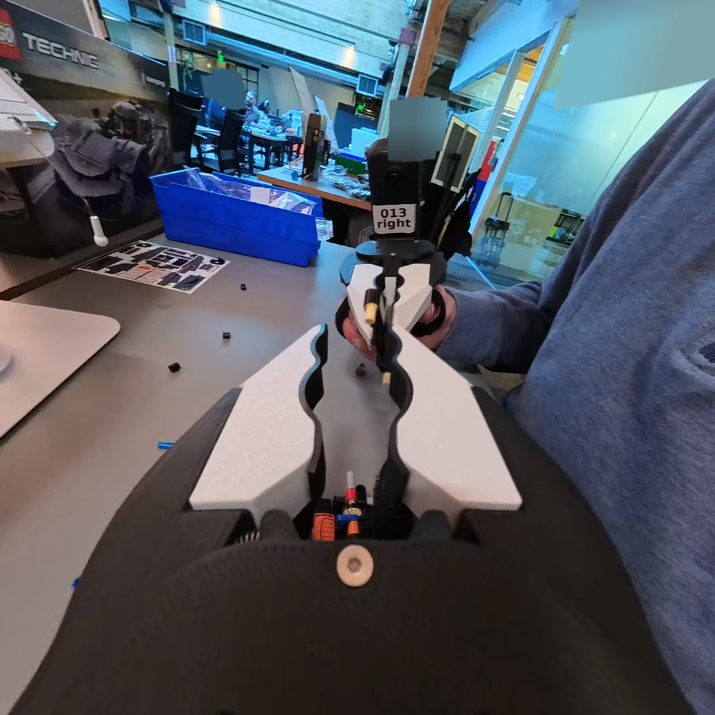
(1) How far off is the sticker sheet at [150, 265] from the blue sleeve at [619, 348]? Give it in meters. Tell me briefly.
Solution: About 0.588 metres, straight-line.
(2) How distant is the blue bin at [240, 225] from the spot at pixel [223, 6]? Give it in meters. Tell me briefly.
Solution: Around 7.417 metres, point to point.
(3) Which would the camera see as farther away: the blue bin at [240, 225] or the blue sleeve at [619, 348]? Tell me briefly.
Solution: The blue bin is more distant.
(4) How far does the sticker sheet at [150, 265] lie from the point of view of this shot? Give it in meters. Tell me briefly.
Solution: It's roughly 0.467 metres from the lens.
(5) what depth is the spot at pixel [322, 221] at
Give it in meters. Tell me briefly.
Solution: The depth is 0.650 metres.
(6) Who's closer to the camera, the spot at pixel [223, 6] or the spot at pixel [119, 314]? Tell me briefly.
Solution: That's the spot at pixel [119, 314].
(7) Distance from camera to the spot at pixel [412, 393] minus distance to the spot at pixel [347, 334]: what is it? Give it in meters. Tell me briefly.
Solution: Close to -0.189 metres.
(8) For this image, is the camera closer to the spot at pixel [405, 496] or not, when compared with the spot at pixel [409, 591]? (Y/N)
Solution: N.
